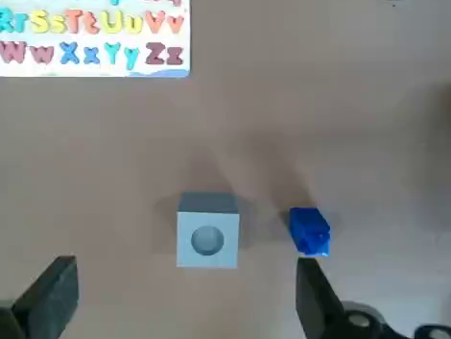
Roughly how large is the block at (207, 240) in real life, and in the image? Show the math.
Physical size ≈ 11.7 cm
Edges: (207, 267), (209, 192)
Size in pixels = √((209 − 207)² + (267 − 192)²) = 75 px
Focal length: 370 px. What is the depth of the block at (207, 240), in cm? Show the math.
Distance from the camera = focal length × physical size ÷ size in pixels = 370 × 11.7 ÷ 75 = 57.7 cm
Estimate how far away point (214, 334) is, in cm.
68.1
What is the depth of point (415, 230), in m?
0.63
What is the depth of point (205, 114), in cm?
58.4
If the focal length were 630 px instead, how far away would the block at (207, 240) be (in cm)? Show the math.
Distance from the camera = focal length × physical size ÷ size in pixels = 630 × 11.7 ÷ 75 = 98.3 cm
